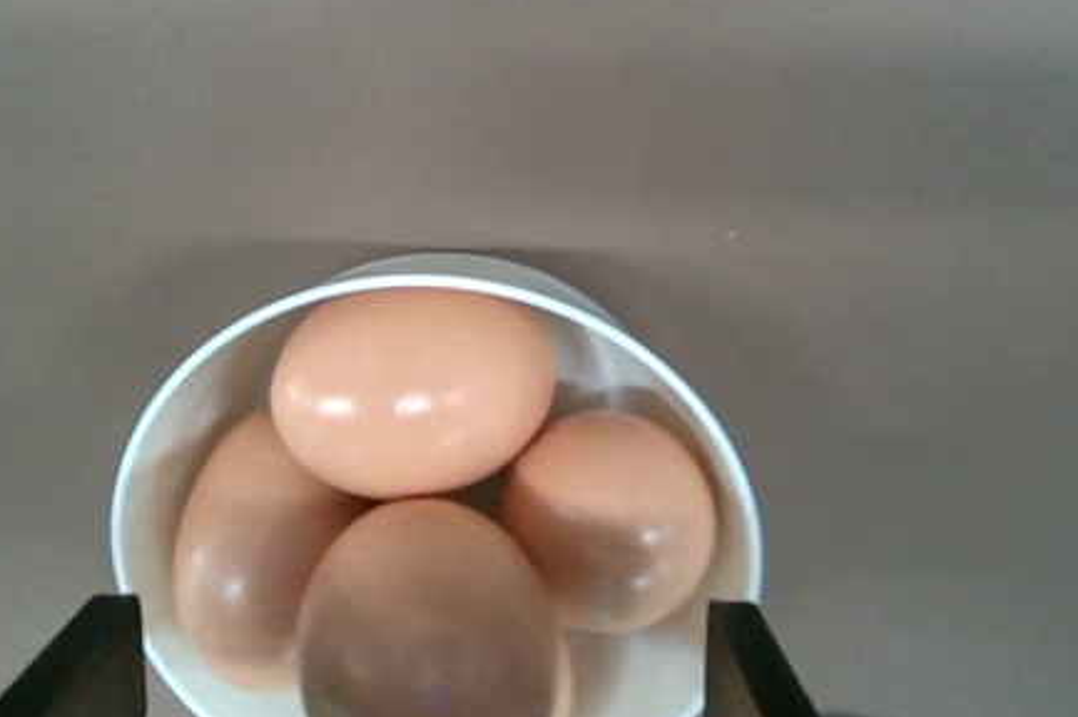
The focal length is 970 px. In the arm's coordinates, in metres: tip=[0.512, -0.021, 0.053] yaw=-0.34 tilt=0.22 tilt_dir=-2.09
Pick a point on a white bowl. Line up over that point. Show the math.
White bowl: pixel (165, 444)
Spot straight below the gripper: (433, 621)
Offset right in the image ≈ -0.051 m
Offset up in the image ≈ 0.022 m
Image right, in the arm's axes = (cos(yaw), sin(yaw)) = (cos(-0.34), sin(-0.34)) = (0.943, -0.333)
Image up, in the arm's axes = (-sin(yaw), cos(yaw)) = (0.333, 0.943)
Move = offset right * image right + offset up * image up = -0.051 * (0.943, -0.333) + 0.022 * (0.333, 0.943) = (-0.041, 0.038) m
Goal = tip + move = (0.512, -0.021) + (-0.041, 0.038) = (0.471, 0.017) m
Distance to move = sqrt((-0.041)^2 + 0.038^2) = 0.056 m
Lined up already (within 0.02 m)? 0.056 >= 0.02, so no
